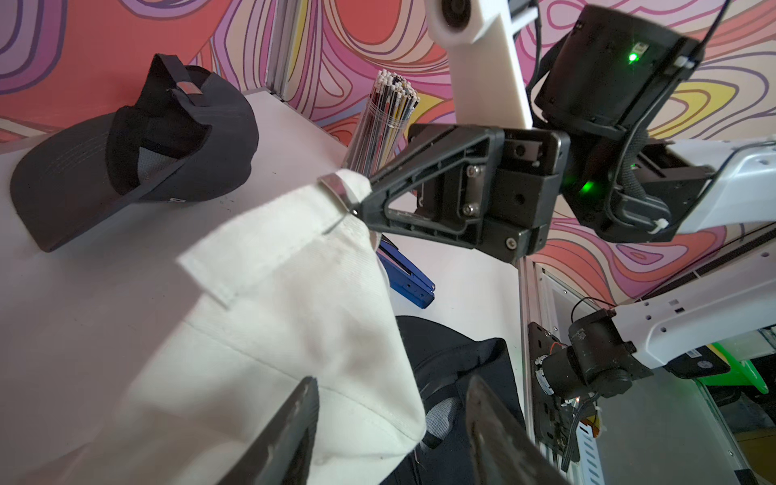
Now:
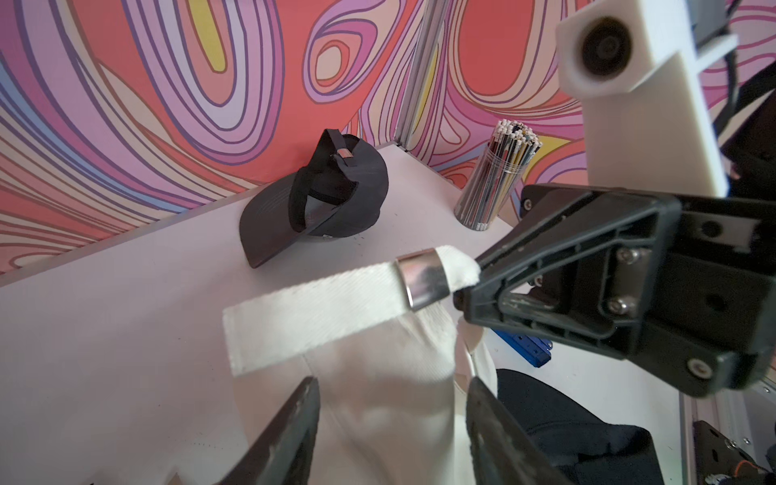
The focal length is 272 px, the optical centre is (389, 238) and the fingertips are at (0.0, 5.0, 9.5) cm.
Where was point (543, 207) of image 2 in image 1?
[419, 139]
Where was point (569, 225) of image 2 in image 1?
[434, 149]
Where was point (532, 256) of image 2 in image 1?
[408, 172]
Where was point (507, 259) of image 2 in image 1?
[390, 176]
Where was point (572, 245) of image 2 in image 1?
[435, 163]
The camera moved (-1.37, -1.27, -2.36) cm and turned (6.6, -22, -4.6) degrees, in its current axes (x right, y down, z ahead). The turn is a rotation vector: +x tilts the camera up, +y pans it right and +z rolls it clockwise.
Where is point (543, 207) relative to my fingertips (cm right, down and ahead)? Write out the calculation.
In image 1: (419, 139)
Lens distortion: small
Without the rotation = (419, 139) rotated by (-6.6, 22, 4.6) degrees = (540, 170)
Disparity in y = 170 - 207 = -37 px
Pixels from centre = 170 - 238 = -68 px
Depth = (focal length * move down - pixels from centre * move ahead) / disparity = (272 * (-1.27) - (-68) * (-2.36)) / (-37) = (-345.44 - 160.48) / (-37) = -505.92 / (-37) = 13.7 cm
Right of the camera ≈ 7.8 cm
Down from the camera ≈ -1.4 cm
From the fingertips = (right, down, depth) - fingertips = (7.8, -1.4, 13.7) - (0.0, 5.0, 9.5) = (7.8, -6.4, 4.2) cm
Between the fingers? no
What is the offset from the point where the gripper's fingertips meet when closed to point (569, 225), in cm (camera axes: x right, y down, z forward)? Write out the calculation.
In image 1: (434, 149)
Lens distortion: small, but non-square pixels can throw off triangulation
Depth by eye ≈ 11.3 cm
Right of the camera = (x - centre x) * depth / focal length = (569 - 389) * 11.3 / 272 = 7.5 cm
Down from the camera = (y - centre y) * depth / focal length = (225 - 238) * 11.3 / 272 = -0.5 cm
From the fingertips = (right, down, depth) - fingertips = (7.5, -0.5, 11.3) - (0.0, 5.0, 9.5) = (7.5, -5.5, 1.8) cm
Between the fingers? no
